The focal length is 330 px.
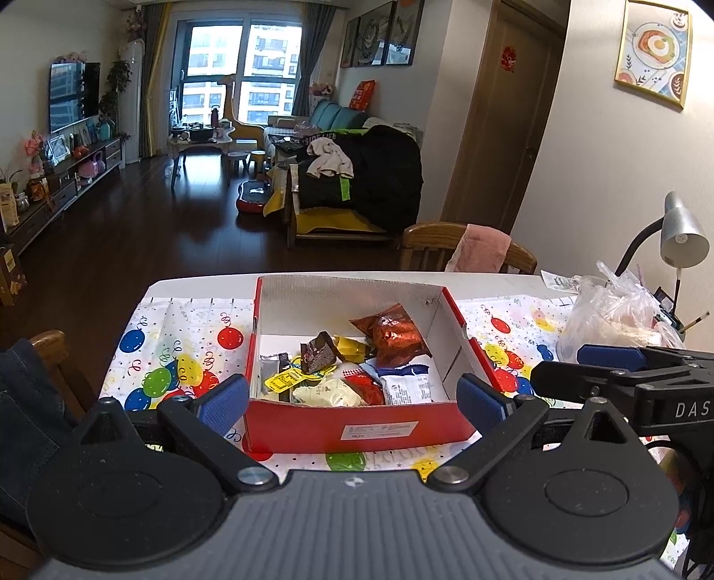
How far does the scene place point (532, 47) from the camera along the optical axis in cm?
175.1

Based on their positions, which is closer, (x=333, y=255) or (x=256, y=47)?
(x=333, y=255)

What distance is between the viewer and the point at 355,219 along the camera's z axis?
2.124 metres

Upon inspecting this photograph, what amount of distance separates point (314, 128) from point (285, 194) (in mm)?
1888

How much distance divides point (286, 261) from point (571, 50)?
1.944 m

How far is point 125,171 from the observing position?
10.626 feet

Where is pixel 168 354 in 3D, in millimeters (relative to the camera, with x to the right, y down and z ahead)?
(-270, 82, 428)

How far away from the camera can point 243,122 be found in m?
4.089

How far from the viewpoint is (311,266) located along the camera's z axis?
6.824 ft

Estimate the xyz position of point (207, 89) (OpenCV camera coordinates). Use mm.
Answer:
(-2097, -2982, 3765)

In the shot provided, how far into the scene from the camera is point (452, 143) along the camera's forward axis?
6.805 ft

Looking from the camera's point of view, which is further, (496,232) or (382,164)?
(382,164)

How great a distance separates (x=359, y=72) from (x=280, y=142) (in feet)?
4.912

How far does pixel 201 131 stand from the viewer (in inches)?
108.19

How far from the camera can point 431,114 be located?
75.04 inches

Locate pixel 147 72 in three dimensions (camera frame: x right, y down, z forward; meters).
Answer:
(-2.720, -2.978, 3.020)

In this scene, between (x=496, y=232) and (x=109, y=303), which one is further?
(x=109, y=303)

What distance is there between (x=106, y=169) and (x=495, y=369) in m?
4.113

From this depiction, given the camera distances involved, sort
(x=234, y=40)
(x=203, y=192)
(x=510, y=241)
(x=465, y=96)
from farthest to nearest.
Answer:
(x=234, y=40) → (x=203, y=192) → (x=465, y=96) → (x=510, y=241)

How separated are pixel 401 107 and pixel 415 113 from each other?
0.253 m

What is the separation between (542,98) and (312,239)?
2.174 meters

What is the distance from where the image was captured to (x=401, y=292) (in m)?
0.498

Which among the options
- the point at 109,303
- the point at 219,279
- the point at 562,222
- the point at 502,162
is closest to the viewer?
the point at 219,279
